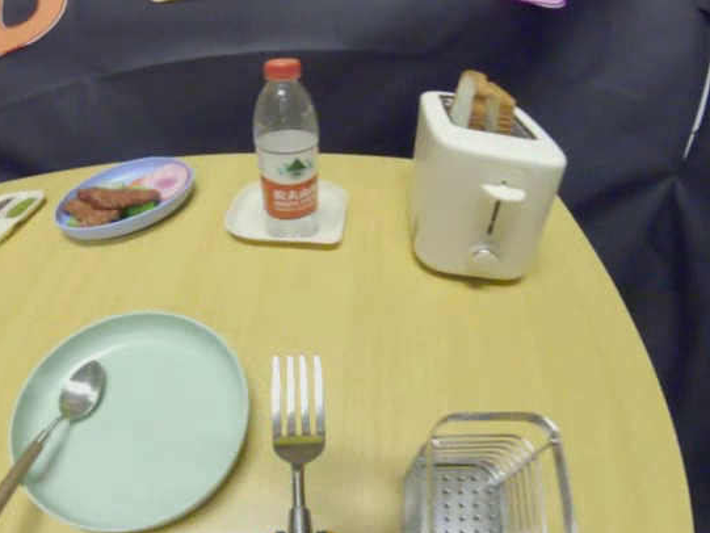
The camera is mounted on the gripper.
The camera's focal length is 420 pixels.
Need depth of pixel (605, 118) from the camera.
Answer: 26.7 in.
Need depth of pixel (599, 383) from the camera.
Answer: 13.3 in.
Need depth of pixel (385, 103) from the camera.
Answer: 28.4 in.
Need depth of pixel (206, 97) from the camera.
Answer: 27.8 in.
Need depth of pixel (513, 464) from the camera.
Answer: 10.2 in.
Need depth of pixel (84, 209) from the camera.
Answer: 19.8 in.
